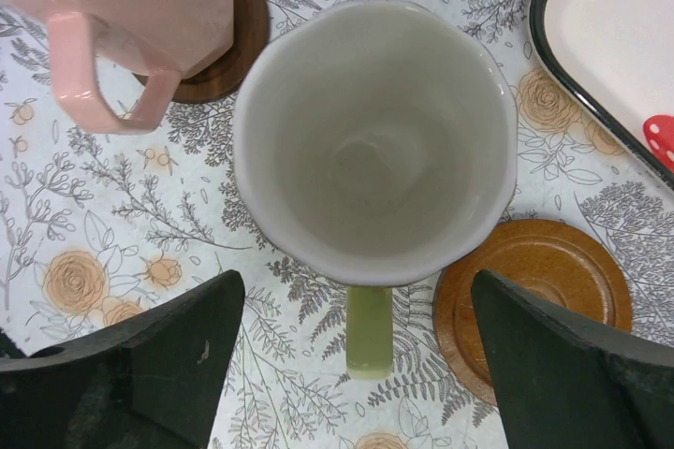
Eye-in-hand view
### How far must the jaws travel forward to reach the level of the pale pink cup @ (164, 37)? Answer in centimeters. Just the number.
8.6

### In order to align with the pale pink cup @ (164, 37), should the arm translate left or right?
left

